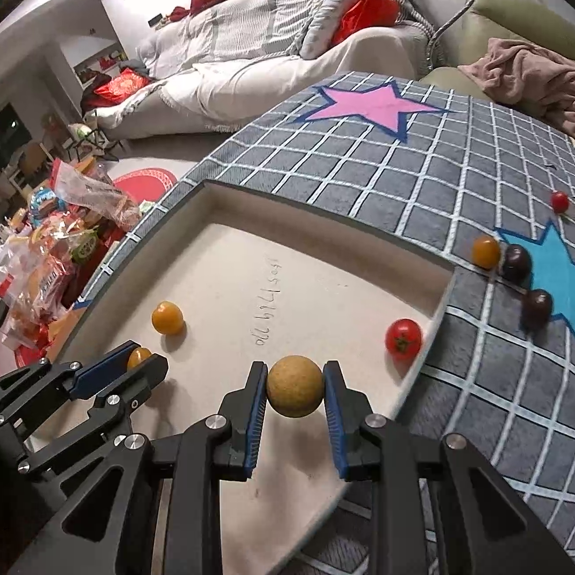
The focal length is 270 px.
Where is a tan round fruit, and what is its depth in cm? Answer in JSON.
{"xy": [295, 392], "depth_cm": 10.2}
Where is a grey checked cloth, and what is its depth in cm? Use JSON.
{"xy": [389, 186], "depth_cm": 21.4}
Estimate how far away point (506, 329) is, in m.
0.137
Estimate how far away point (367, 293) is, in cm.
16.7
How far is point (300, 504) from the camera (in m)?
0.116
